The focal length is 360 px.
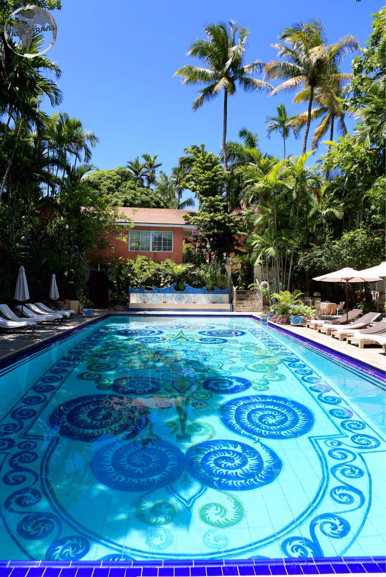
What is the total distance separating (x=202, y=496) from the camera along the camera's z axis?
3.32 meters

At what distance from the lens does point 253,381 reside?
6.93 meters

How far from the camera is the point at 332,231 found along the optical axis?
20109 mm

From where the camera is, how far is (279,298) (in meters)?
16.1

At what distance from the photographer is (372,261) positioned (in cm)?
1437

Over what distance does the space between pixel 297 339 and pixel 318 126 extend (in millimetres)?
21470

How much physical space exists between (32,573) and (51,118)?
2075 cm

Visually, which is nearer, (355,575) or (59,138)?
(355,575)

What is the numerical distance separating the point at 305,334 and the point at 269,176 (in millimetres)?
7872

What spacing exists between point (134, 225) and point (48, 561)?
21436 millimetres

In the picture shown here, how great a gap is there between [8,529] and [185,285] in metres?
18.5

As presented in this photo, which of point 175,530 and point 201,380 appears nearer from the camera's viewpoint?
point 175,530

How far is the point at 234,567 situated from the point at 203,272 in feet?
64.4

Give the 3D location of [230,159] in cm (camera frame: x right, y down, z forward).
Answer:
(285, -974, 2752)

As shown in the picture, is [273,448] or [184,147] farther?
[184,147]

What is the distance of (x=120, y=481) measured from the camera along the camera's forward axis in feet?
11.5

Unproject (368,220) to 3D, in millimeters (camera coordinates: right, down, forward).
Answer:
(6984, -2691, 14461)

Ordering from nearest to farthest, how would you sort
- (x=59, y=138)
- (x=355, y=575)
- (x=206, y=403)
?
(x=355, y=575) → (x=206, y=403) → (x=59, y=138)

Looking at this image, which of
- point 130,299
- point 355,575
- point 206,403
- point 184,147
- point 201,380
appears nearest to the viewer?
point 355,575

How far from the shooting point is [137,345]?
1052cm

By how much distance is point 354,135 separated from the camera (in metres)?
11.8

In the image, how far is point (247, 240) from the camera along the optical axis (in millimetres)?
19922

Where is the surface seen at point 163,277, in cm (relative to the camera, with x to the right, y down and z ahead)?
(-175, -66, 2156)
